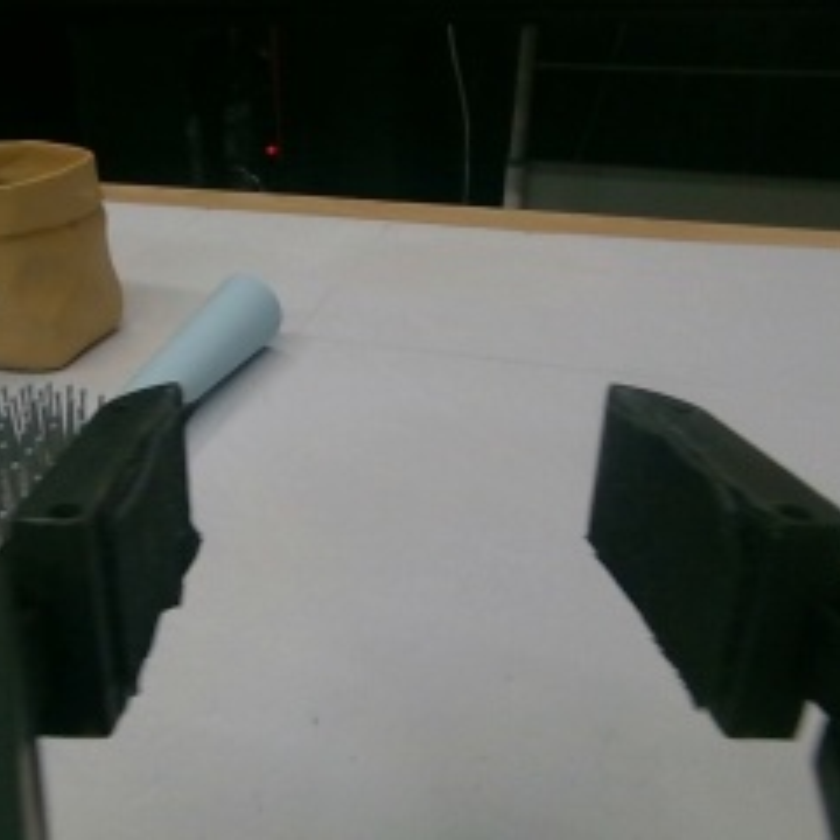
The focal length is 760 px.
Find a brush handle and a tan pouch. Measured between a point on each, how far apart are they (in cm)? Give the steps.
Brush handle: at (232, 323), depth ≈ 28.8 cm
Tan pouch: at (15, 288), depth ≈ 28.8 cm
Difference across the image ≈ 8.3 cm
Depth difference = 28.8 - 28.8 = 0.0 cm
Total distance = √(difference across the image² + depth difference²) = √(8.3² + 0.0²) = 8.3 cm
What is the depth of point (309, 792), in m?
0.15
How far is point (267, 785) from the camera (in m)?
0.16
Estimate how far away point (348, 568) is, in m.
0.21
